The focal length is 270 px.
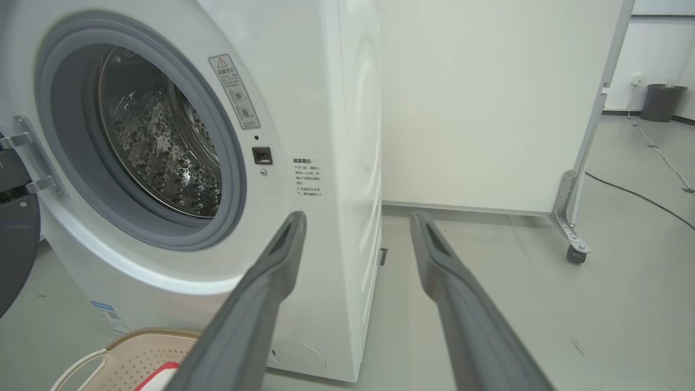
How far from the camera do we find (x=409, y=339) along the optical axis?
1.996ft

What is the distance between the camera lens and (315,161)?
0.956ft

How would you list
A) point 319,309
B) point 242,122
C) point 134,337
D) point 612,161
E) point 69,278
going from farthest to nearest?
point 612,161 > point 69,278 > point 134,337 > point 319,309 > point 242,122

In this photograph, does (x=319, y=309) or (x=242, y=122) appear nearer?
(x=242, y=122)

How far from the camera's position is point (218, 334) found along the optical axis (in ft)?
0.20

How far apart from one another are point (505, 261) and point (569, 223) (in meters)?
0.27

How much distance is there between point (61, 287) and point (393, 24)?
1295 mm

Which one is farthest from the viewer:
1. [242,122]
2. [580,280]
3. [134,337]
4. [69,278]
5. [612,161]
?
[612,161]

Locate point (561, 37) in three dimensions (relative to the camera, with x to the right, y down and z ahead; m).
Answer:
(0.555, -0.451, 0.651)

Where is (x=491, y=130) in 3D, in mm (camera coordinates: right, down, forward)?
(447, -253, 802)

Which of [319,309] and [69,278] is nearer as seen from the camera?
[319,309]

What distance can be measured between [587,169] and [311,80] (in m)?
1.75

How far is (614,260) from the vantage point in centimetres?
77.6

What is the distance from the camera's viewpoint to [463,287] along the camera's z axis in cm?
7.8

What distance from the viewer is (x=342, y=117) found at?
29.6cm

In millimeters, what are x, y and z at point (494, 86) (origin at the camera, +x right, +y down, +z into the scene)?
(425, -361, 741)

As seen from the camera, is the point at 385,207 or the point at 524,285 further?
the point at 385,207

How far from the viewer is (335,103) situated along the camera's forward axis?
0.890ft

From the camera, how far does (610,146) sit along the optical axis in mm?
1674

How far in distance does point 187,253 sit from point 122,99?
34.7 centimetres

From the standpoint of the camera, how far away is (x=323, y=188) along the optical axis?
306 millimetres

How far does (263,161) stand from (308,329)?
0.29 meters

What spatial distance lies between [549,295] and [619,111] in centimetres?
300.5
